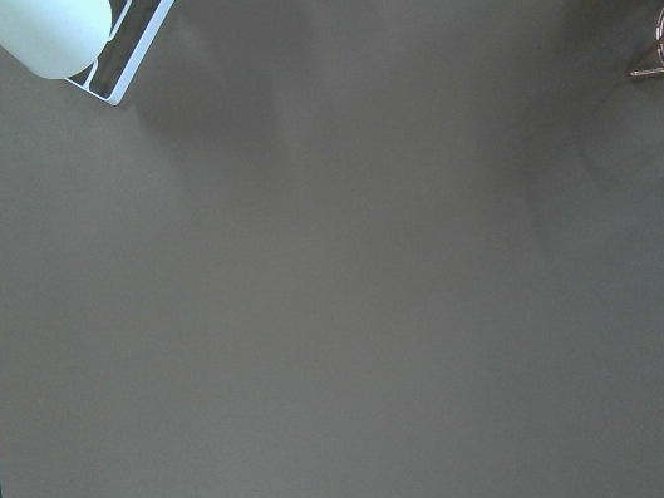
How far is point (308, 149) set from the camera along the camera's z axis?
1.500 feet

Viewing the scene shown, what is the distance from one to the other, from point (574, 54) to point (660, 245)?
151 millimetres

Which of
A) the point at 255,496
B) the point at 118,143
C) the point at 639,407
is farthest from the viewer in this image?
the point at 118,143

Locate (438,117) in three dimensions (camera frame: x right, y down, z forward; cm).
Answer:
(8.0, -9.9, 44.5)

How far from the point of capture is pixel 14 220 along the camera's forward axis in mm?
487

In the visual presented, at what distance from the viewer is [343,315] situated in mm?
447

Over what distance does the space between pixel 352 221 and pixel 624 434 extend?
9.72 inches

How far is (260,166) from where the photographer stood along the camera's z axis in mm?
462

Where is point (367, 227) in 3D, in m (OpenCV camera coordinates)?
(0.027, -0.016, 0.448)

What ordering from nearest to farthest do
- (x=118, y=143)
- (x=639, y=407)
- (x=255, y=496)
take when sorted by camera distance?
(x=639, y=407), (x=255, y=496), (x=118, y=143)

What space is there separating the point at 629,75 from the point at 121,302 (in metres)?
0.423

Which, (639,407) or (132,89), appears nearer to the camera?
(639,407)

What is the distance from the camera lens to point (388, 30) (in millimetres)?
453

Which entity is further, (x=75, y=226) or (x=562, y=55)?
(x=75, y=226)

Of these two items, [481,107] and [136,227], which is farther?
[136,227]

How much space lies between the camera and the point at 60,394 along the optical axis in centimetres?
47.4

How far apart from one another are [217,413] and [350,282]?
148 millimetres

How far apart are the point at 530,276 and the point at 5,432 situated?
44.3 cm

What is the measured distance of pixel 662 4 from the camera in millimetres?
429

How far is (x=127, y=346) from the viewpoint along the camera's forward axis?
0.469 m

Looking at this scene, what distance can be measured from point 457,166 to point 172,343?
0.262m

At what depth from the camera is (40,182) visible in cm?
48.6

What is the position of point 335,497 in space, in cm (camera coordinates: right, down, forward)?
(0.3, 18.9, 44.0)
